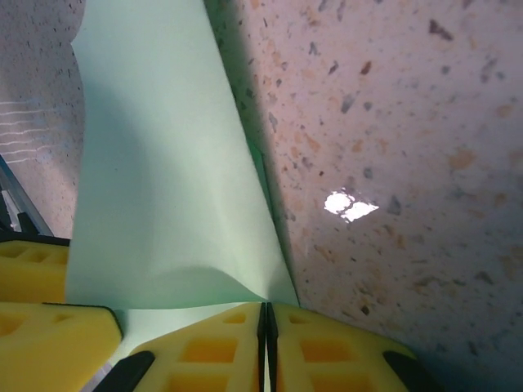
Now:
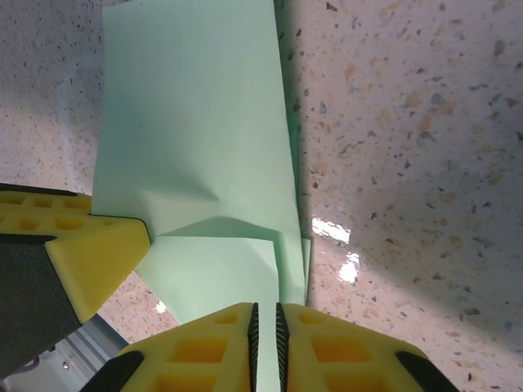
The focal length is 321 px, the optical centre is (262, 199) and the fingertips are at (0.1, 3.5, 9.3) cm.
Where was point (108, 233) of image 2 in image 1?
[57, 332]
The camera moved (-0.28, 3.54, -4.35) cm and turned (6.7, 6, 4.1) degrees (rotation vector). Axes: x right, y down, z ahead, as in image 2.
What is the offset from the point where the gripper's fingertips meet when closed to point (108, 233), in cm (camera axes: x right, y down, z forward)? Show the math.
Match in image 1: (57, 332)
Lens distortion: small
Corrected for the turn = (57, 332) rotated by (-6.7, -6, -4.1) degrees = (4, 410)
Disparity in y = 410 − 233 = 177 px
Pixels from centre = 410 − 199 = 211 px
Depth = (focal length × move down − pixels from centre × move ahead) / disparity = (321 × 3.54 − 211 × (-4.35)) / 177 = (1136.34 − (-917.85)) / 177 = 2054.19 / 177 = 11.6 cm
Right of the camera = (x − centre x) × depth / focal length = (108 − 262) × 11.6 / 321 = -5.6 cm
Down from the camera = (y − centre y) × depth / focal length = (233 − 199) × 11.6 / 321 = 1.2 cm
From the fingertips = (right, down, depth) − fingertips = (-5.6, 1.2, 11.6) − (0.1, 3.5, 9.3) = (-5.7, -2.3, 2.3) cm
Between the fingers? no
